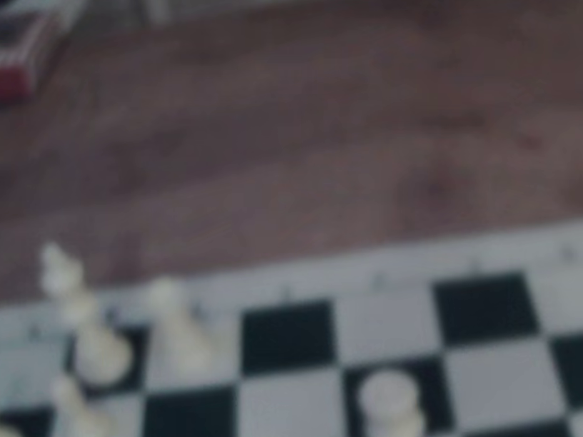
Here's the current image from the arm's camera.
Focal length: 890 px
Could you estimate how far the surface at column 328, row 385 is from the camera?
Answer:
30.3cm
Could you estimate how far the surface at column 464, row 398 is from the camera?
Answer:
28.9cm
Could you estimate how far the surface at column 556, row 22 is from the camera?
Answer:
47.8cm
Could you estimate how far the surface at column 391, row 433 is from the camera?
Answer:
25.9cm
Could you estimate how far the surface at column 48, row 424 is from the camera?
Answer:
30.9cm
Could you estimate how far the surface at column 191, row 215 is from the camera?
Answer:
38.7cm
